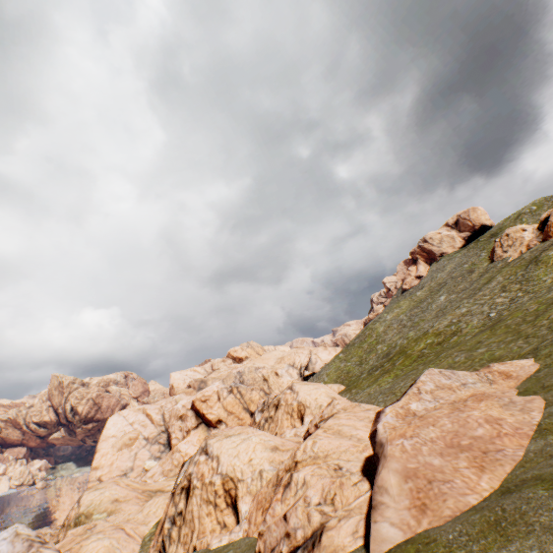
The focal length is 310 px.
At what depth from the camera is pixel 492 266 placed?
2799 inches

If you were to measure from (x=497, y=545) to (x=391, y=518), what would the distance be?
324 cm

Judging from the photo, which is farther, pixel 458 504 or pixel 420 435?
pixel 420 435

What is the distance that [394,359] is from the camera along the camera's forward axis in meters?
52.9

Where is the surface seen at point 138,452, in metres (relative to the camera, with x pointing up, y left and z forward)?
(-42.91, 33.87, 75.95)

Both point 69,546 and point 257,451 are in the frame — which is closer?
point 257,451

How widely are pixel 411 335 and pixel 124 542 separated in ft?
189

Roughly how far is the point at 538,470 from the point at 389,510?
12.0 feet

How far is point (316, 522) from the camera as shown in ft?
35.9

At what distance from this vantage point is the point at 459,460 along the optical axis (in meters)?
9.66

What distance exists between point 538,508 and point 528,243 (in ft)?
249

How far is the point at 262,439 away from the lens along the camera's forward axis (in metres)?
23.8

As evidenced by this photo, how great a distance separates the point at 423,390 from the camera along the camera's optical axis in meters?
16.3

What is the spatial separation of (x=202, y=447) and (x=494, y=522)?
23.5 m

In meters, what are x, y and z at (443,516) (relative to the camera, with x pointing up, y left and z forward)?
(-5.48, -3.79, 7.40)

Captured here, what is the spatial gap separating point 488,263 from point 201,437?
77696 millimetres

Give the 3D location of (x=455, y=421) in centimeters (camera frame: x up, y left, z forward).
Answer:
(-536, -654, 1190)

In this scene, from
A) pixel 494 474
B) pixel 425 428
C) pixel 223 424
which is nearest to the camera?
pixel 494 474

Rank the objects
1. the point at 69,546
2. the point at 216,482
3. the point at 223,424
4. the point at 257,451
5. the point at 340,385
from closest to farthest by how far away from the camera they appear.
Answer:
the point at 216,482 < the point at 257,451 < the point at 69,546 < the point at 340,385 < the point at 223,424

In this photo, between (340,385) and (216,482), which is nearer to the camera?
(216,482)

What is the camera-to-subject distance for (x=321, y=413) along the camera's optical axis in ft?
85.5

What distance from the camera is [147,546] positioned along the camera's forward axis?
80.1 ft

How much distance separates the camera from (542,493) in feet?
20.2
